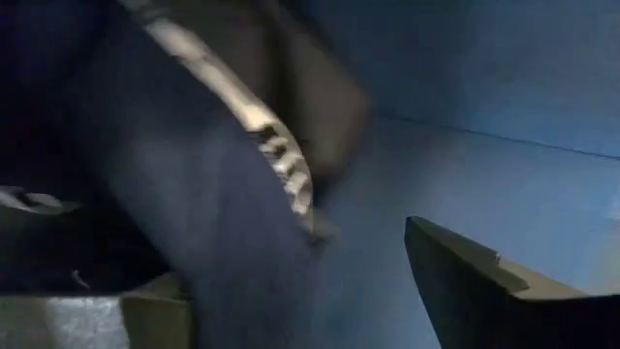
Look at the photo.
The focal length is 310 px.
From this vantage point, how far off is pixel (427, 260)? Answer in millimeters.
Approximately 89 millimeters.
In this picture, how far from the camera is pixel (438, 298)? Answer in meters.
Roughly 0.084 meters.
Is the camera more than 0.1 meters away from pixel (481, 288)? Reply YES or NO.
NO
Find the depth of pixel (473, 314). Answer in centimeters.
Approximately 7.0 centimeters.
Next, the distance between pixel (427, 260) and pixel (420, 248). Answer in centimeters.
About 0.5 centimeters apart.
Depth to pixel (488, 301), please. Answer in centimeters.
Around 6.5 centimeters.
